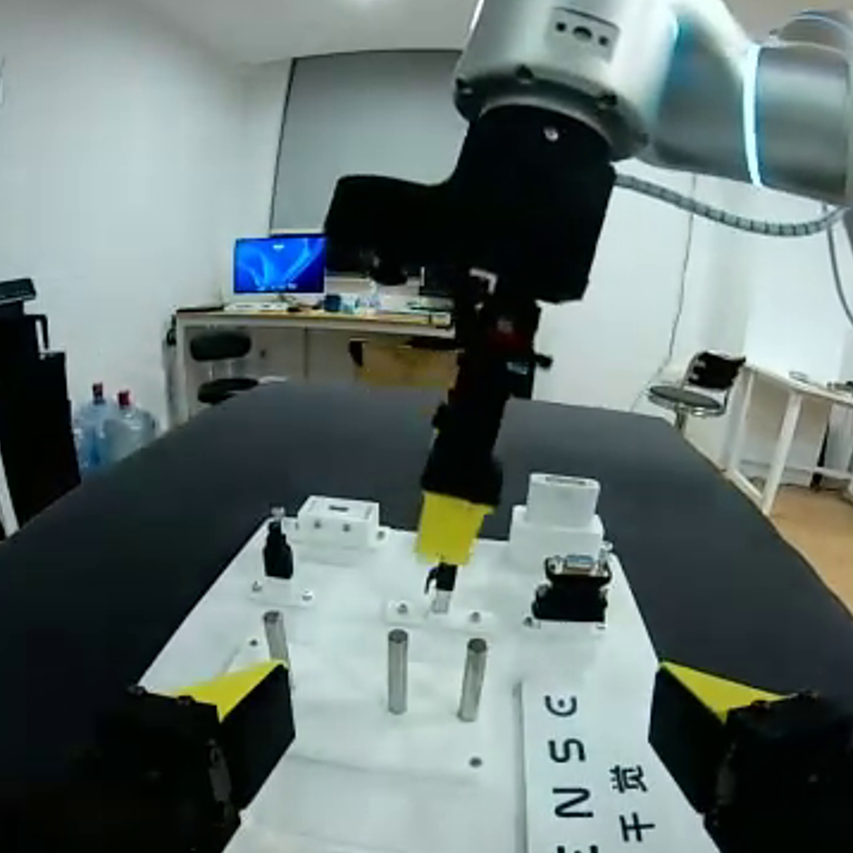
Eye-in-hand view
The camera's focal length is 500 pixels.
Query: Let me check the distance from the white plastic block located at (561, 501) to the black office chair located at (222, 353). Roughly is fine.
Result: Approx. 227 cm.
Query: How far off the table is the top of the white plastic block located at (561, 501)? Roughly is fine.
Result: Approx. 6 cm.
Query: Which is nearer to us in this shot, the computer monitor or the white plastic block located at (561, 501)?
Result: The white plastic block.
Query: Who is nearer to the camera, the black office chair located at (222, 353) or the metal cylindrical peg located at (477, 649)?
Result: The metal cylindrical peg.
